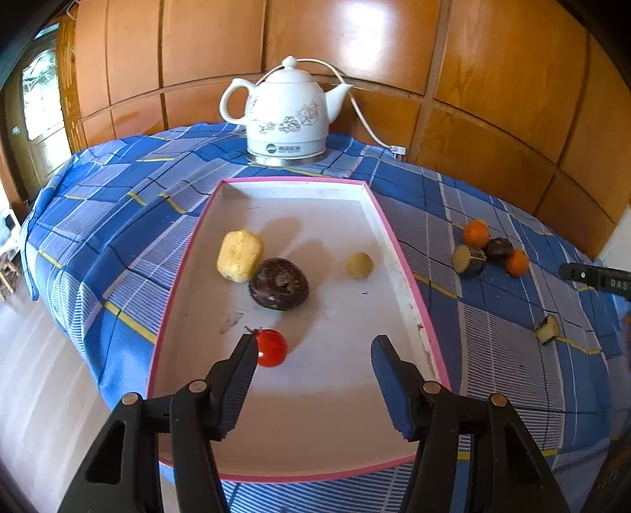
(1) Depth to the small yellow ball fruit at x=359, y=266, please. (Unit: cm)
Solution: 20.5
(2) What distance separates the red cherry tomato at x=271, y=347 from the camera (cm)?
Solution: 14.5
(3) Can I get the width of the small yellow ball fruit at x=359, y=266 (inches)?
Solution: 1.0
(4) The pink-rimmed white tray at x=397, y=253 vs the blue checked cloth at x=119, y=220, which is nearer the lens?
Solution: pink-rimmed white tray
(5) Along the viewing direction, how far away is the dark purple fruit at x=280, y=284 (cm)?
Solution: 17.7
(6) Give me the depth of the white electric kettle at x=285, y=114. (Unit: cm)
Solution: 31.8
